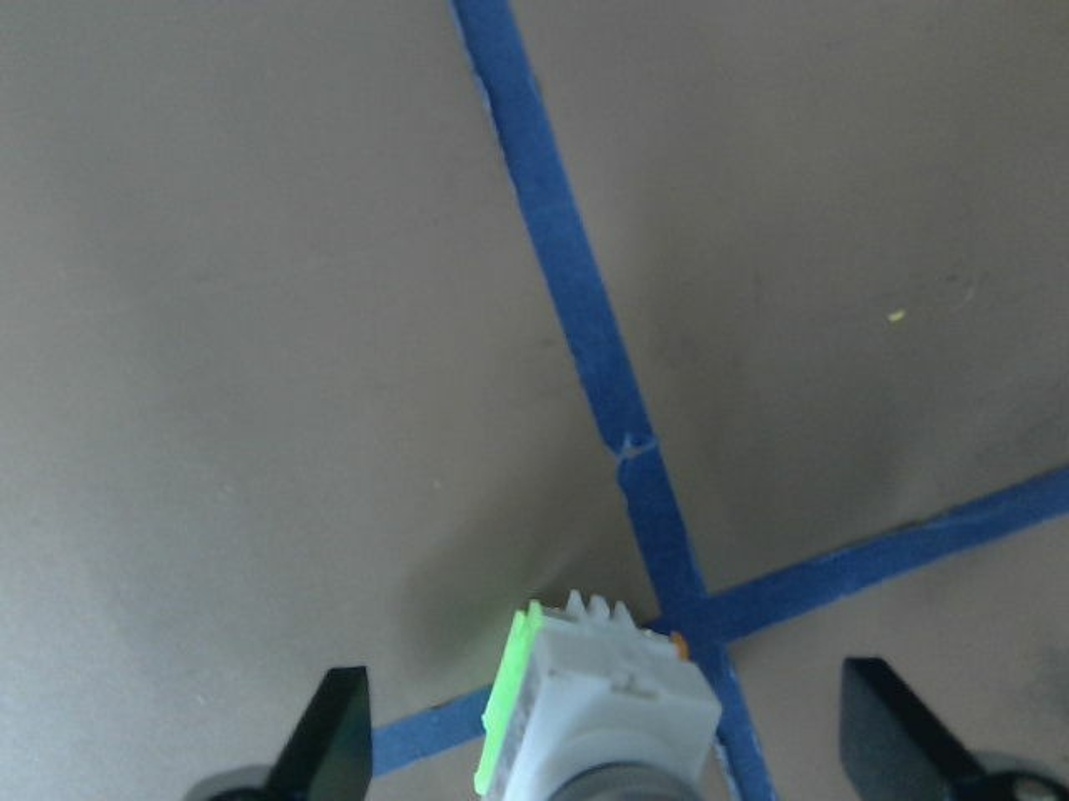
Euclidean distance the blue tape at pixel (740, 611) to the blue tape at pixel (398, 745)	0.07 m.
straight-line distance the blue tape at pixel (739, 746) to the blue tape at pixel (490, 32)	0.15 m.
